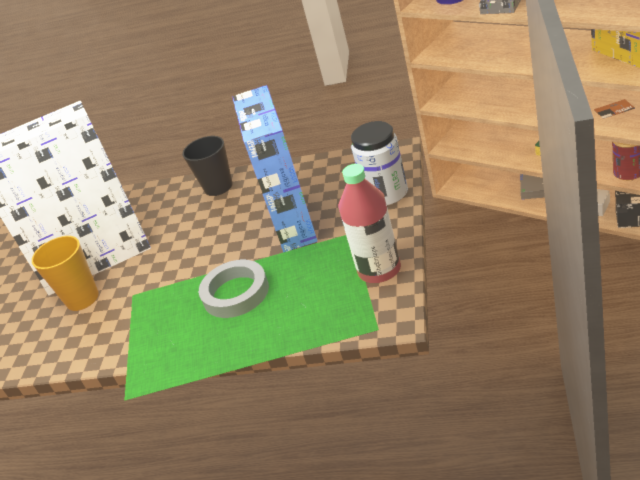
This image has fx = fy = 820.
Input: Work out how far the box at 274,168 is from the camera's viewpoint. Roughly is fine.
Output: roughly 1.3 m
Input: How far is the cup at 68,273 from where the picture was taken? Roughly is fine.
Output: roughly 1.3 m
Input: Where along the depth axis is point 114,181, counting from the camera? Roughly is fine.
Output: roughly 1.4 m
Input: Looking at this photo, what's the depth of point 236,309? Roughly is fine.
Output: roughly 1.3 m
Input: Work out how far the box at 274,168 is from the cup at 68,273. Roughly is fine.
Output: roughly 0.4 m
